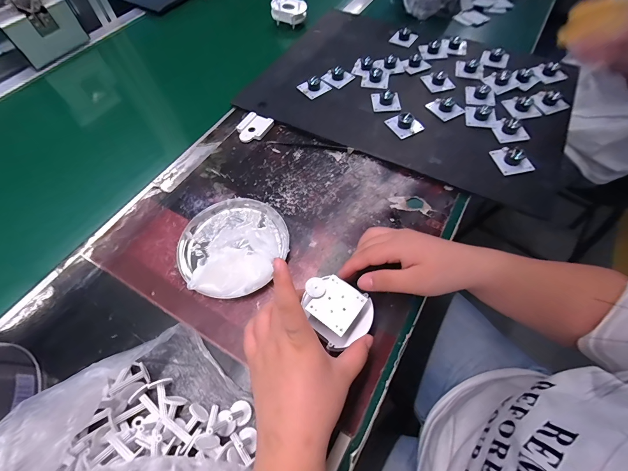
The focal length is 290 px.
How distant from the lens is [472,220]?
977mm

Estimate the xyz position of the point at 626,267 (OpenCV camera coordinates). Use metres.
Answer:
(1.344, 0.136, 1.252)

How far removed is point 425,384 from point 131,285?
18.25 inches

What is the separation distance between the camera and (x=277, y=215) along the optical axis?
1.197ft

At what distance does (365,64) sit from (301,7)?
222mm

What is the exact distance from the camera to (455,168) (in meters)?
0.392

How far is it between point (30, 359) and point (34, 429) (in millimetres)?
130

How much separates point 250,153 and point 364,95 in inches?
8.52

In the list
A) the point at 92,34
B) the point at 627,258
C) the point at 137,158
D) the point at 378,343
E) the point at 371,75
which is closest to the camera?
the point at 378,343

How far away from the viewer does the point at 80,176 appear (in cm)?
85.2

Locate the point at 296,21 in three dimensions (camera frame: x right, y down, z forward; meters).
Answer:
(-0.037, -0.440, 0.598)

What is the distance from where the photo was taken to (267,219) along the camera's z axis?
1.220ft

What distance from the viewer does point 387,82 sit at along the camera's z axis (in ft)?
1.611

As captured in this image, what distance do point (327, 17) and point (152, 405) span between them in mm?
734

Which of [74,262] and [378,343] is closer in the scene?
[378,343]

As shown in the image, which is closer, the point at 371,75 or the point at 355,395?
the point at 355,395

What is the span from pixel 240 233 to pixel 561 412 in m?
0.343

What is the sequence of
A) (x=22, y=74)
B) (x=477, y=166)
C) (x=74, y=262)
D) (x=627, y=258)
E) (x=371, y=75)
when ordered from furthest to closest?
(x=627, y=258) → (x=22, y=74) → (x=371, y=75) → (x=477, y=166) → (x=74, y=262)

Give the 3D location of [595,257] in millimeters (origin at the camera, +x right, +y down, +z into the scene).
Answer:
(1227, 97, 1270)

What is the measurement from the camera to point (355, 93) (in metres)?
0.490

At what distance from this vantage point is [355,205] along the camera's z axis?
0.379 meters

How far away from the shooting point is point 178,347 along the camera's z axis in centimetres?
29.6

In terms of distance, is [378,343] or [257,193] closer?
[378,343]
